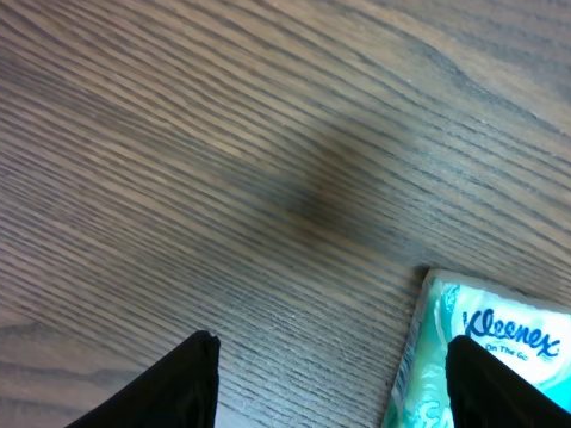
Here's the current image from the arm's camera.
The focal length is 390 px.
Operator: Side offset from my fingertips to the teal tissue pack? Answer in a sentence.
Robot: Centering the tool tip on the teal tissue pack calls for a sideways translation of 59 millimeters right.
Operator: What is the forward (approach-axis) distance from the jaw tips to the teal tissue pack? Answer in a sentence.
Robot: The fingertips would draw even with the teal tissue pack after a forward move of 23 millimeters.
